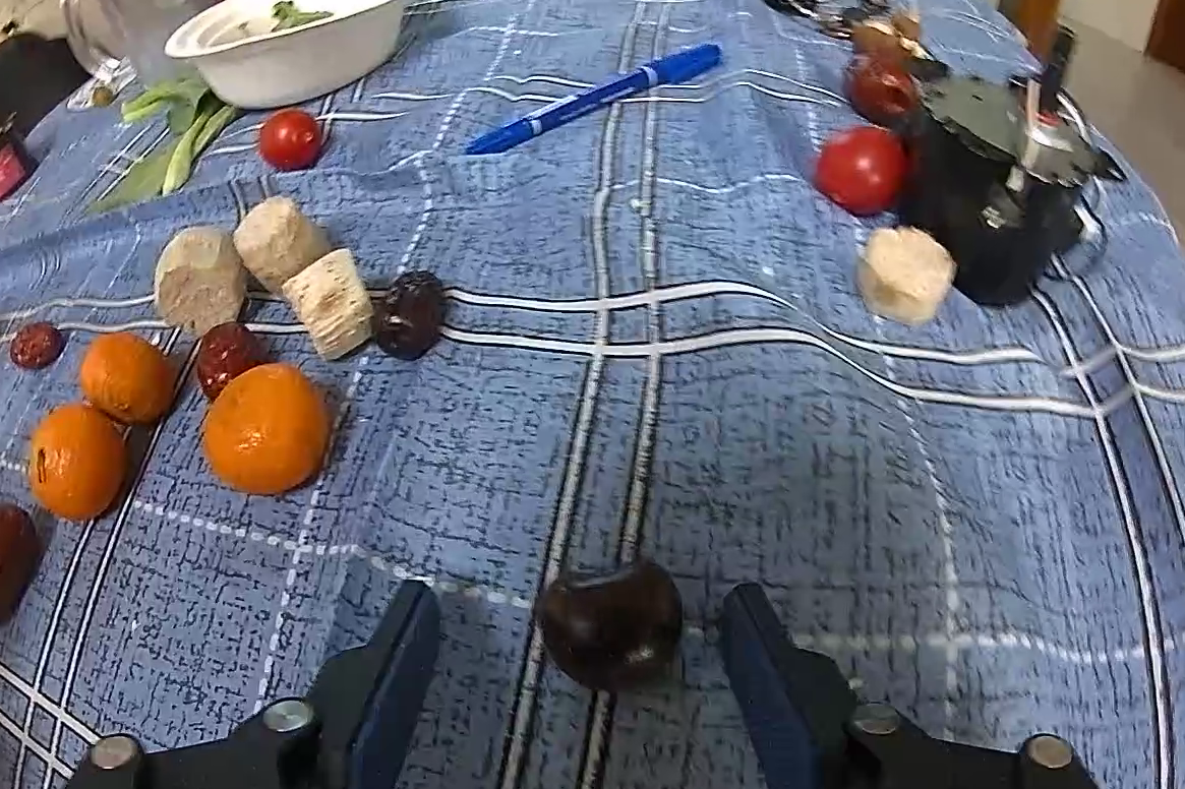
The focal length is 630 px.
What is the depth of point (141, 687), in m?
0.124
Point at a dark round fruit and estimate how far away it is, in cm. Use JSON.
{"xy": [612, 622], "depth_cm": 11.0}
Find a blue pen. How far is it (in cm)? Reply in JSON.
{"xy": [597, 99], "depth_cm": 23.9}
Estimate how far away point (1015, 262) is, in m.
0.145
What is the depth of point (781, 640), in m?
0.093
